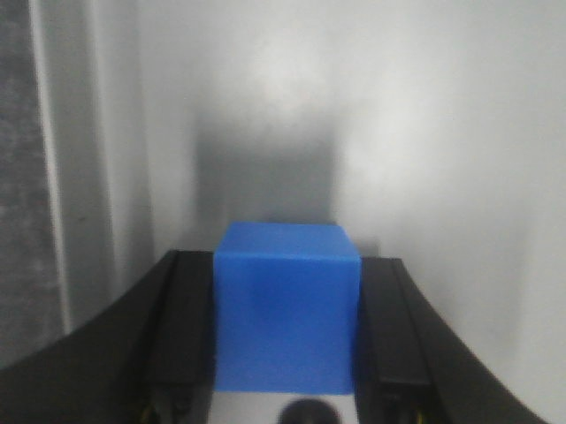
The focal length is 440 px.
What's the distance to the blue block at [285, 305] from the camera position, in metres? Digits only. 0.099
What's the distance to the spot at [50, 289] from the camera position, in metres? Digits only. 0.143
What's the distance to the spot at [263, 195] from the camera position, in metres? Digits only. 0.136
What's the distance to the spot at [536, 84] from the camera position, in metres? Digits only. 0.135
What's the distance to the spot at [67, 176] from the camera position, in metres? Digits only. 0.131
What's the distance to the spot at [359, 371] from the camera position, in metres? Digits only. 0.092
